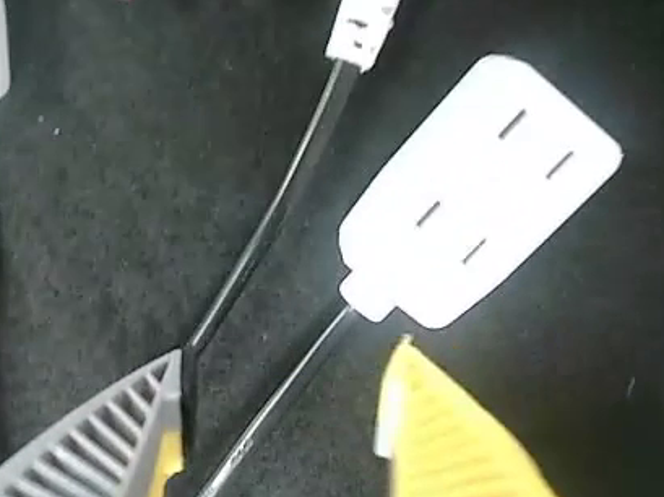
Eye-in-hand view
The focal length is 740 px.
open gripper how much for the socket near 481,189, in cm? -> 3.2 cm.
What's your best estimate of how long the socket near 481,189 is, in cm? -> 5.7 cm.
